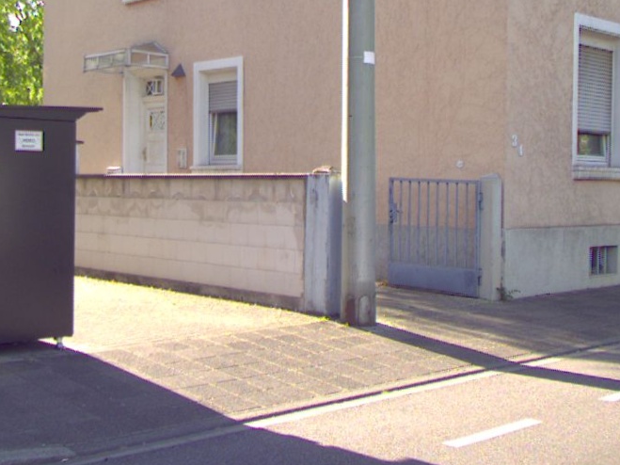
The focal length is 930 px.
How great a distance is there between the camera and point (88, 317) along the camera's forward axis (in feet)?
30.5

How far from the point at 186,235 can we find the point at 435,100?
4.06 m

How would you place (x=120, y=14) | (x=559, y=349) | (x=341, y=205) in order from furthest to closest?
1. (x=120, y=14)
2. (x=341, y=205)
3. (x=559, y=349)

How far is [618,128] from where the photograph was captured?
14991 millimetres

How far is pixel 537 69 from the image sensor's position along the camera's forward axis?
42.5 feet

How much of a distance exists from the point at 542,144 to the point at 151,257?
5482mm

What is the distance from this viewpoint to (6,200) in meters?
7.31

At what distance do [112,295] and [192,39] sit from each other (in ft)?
23.6

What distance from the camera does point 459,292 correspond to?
12447 mm

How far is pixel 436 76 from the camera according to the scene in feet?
43.3

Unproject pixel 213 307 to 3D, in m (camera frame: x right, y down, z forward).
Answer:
(-1.07, 0.77, 10.11)

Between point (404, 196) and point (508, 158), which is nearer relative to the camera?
point (508, 158)

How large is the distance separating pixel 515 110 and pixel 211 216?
4.26 metres

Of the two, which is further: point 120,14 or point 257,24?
point 120,14

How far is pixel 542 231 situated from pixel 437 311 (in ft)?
9.28

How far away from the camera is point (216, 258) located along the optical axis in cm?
1124

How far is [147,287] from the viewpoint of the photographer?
1160cm

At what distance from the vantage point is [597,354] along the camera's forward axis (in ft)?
30.1

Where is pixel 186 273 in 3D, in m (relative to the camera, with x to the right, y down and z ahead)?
(-1.56, 0.50, 11.64)

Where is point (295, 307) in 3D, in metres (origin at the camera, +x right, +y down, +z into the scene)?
(-0.17, 0.77, 10.15)

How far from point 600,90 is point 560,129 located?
165cm

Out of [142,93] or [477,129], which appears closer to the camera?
[477,129]

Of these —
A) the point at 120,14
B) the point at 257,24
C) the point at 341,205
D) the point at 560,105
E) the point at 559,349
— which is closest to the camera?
the point at 559,349
